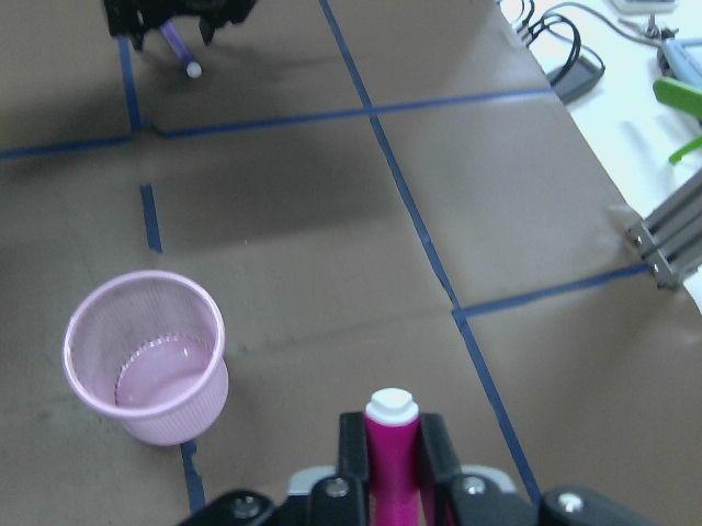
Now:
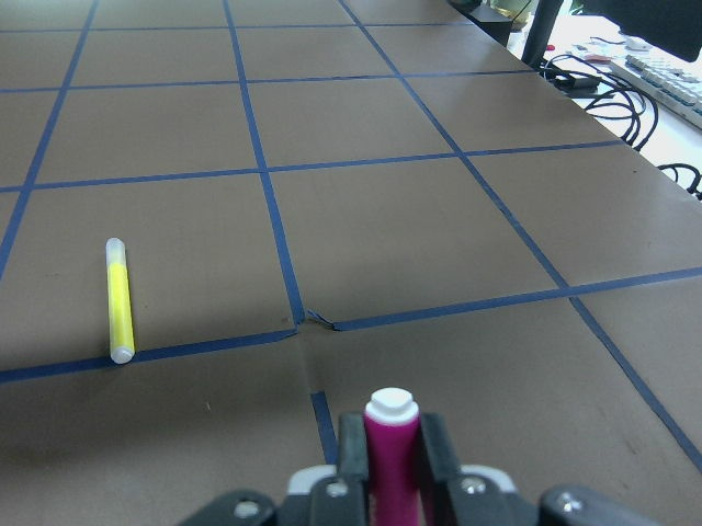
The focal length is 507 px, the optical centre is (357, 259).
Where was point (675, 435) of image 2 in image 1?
[413, 218]
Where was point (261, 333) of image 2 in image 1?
[103, 139]
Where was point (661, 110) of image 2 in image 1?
out of view
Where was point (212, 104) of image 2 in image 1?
out of view
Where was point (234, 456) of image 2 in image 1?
[76, 226]
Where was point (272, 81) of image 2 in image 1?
out of view
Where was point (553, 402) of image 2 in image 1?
[330, 194]
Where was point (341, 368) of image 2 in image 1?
[168, 167]
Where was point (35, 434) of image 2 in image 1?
out of view
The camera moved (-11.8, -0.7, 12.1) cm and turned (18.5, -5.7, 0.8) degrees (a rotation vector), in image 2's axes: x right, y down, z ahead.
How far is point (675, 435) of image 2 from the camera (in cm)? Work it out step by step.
In image 1: (413, 218)
Lens distortion: small
Corrected for the turn = (413, 218) rotated by (-18.5, 5.7, -0.8) degrees = (468, 384)
Disparity in x = 468 − 675 = -207 px
Pixels from centre = 468 − 357 = 111 px
Depth = (focal length × move right − pixels from centre × move ahead) / disparity = (507 × (-11.8) − 111 × 12.1) / (-207) = (-5982.6 − 1343.1) / (-207) = -7325.7 / (-207) = 35.4 cm
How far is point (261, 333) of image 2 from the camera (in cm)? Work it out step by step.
In image 1: (103, 139)
Lens distortion: small
Corrected for the turn = (103, 139) rotated by (-18.5, 5.7, -0.8) degrees = (168, 310)
Disparity in x = 168 − 261 = -93 px
Pixels from centre = 168 − 357 = -189 px
Depth = (focal length × move right − pixels from centre × move ahead) / disparity = (507 × (-11.8) − (-189) × 12.1) / (-93) = (-5982.6 − (-2286.9)) / (-93) = -3695.7 / (-93) = 39.7 cm
